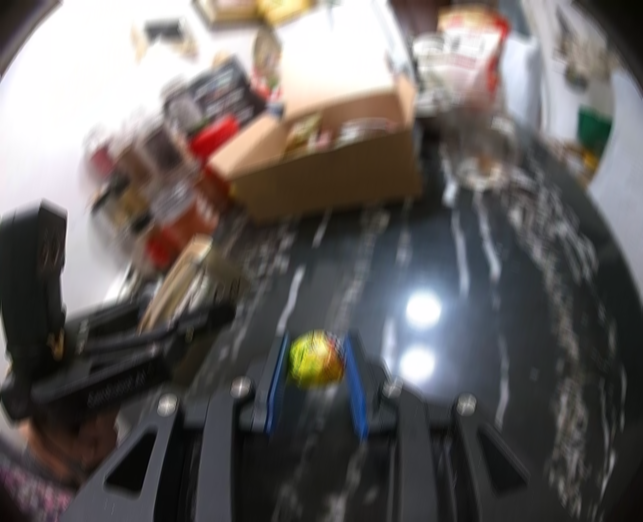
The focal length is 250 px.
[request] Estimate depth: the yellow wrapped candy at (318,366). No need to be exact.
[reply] I'd estimate 10 centimeters.
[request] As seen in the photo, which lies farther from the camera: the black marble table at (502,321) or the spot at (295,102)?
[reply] The more distant is the spot at (295,102).
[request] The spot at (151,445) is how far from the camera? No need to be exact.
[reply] That's 5 centimeters.
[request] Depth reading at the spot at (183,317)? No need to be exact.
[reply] It's about 13 centimeters away.
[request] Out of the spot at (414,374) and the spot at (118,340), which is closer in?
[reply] That's the spot at (118,340).
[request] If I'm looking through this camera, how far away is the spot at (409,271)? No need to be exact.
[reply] Depth: 20 centimeters.
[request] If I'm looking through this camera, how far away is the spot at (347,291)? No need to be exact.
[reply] I'd estimate 21 centimeters.
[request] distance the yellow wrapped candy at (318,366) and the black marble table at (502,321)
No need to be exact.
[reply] The distance is about 14 centimeters.
